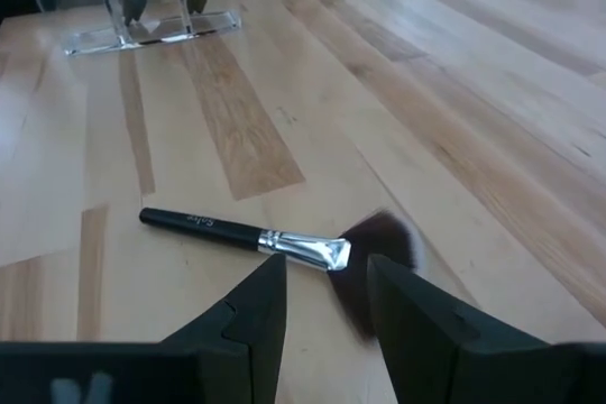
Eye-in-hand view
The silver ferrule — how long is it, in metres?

I'd say 0.044 m.

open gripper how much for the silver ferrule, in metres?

Just about 0.014 m.

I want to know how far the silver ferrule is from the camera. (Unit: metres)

Maybe 0.177 m.

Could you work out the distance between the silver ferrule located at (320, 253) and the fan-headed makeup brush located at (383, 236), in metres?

Roughly 0.039 m.

